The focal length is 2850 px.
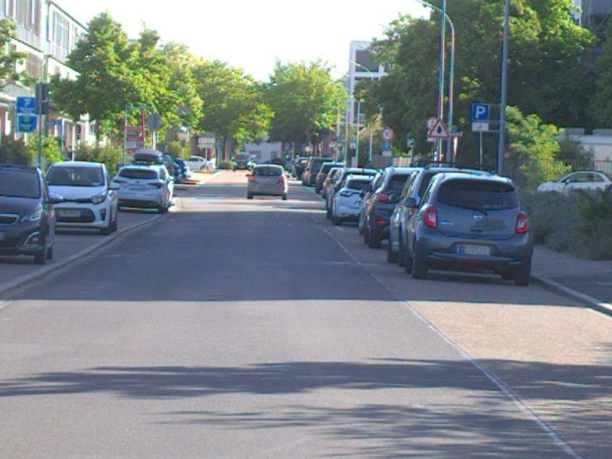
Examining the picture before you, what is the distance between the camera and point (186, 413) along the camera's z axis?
17123 mm

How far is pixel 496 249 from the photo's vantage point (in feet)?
130

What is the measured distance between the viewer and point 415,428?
16686 millimetres

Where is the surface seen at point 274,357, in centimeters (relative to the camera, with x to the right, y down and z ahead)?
(-24, 98, 2204)

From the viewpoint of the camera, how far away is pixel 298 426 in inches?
646

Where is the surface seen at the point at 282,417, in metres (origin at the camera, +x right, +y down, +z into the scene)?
(-0.14, 1.12, 17.18)

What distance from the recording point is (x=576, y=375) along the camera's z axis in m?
21.4

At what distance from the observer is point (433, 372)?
68.9ft

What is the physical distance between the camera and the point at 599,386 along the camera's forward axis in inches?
808

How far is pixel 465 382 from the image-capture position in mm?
20338

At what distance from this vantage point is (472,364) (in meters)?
22.2
